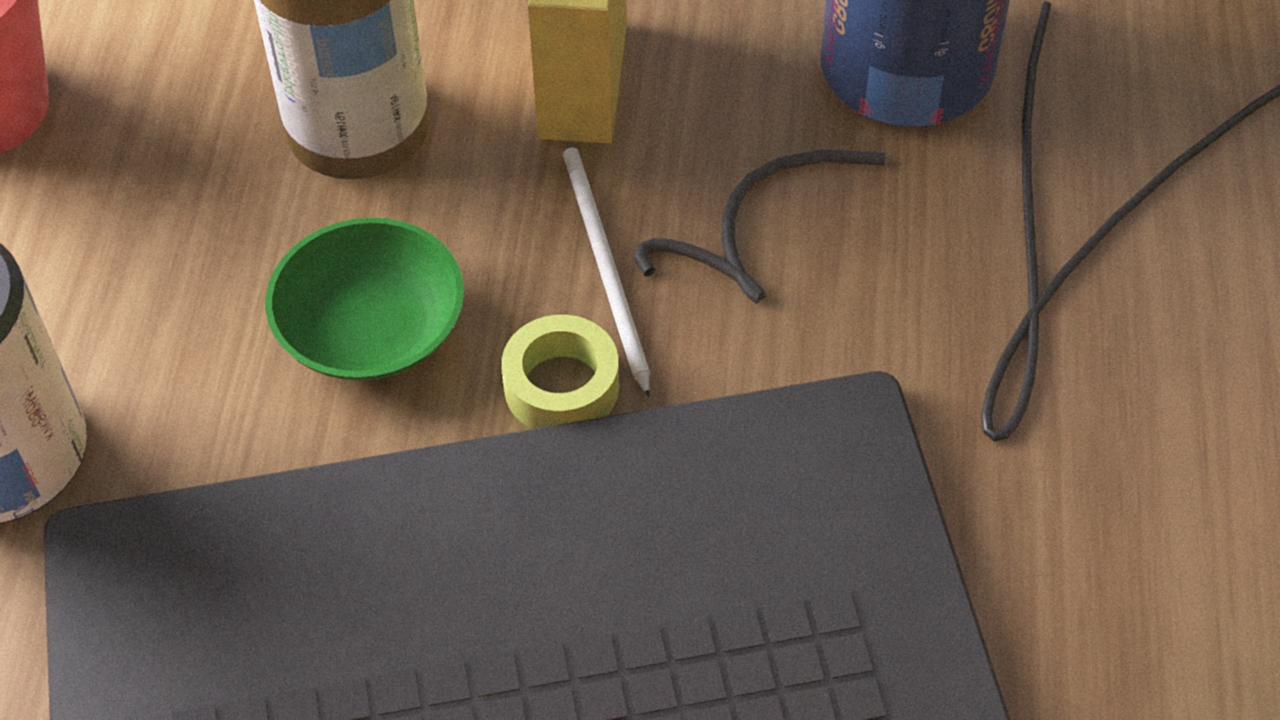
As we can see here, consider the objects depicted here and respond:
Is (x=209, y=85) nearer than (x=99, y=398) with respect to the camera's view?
No

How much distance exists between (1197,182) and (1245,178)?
2.2cm

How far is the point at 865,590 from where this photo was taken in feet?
2.570

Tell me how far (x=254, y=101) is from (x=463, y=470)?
0.239 meters

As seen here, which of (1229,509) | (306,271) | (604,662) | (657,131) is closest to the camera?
(604,662)

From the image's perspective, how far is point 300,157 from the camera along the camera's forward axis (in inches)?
36.31

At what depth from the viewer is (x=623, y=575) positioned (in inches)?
31.02

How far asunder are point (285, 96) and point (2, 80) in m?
0.126

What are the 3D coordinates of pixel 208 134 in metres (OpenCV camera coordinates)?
(-0.201, -0.105, 0.936)

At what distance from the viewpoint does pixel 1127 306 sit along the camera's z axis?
34.47 inches

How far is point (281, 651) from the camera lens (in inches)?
30.31

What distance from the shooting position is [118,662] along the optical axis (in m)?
0.768

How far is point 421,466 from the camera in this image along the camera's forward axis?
0.817 meters

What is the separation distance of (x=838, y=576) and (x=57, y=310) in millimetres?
361

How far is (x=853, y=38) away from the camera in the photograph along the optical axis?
90.0 centimetres

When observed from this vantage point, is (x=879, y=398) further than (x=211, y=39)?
No

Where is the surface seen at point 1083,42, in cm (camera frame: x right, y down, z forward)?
(21.4, -15.3, 96.5)
